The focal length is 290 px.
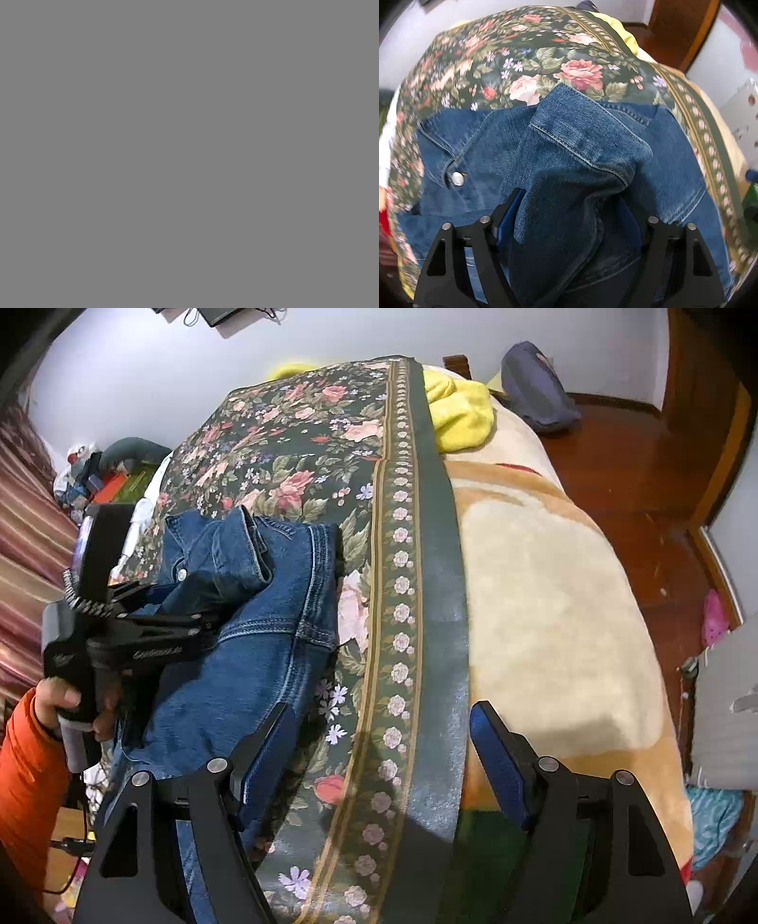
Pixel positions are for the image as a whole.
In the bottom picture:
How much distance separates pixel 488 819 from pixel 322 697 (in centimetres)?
12.6

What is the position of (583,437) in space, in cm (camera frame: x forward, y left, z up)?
(89.0, -93.3, 88.0)

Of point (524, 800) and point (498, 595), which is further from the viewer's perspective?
point (498, 595)

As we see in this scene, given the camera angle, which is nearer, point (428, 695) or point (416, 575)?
point (428, 695)

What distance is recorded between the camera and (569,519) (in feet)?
0.629

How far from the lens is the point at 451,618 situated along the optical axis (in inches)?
6.52

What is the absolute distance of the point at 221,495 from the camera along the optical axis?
32.2cm

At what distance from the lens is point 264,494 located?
287 millimetres

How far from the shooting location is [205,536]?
27.8cm

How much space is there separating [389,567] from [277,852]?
19.3 centimetres

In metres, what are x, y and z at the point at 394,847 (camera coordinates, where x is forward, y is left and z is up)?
(0.117, -0.006, -0.111)

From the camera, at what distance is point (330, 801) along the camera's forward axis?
0.459 feet

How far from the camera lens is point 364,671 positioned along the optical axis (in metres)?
0.182

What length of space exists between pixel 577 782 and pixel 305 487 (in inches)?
11.98

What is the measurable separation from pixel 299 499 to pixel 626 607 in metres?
0.304

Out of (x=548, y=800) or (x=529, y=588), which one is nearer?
(x=548, y=800)

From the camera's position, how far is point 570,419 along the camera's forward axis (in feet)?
2.740
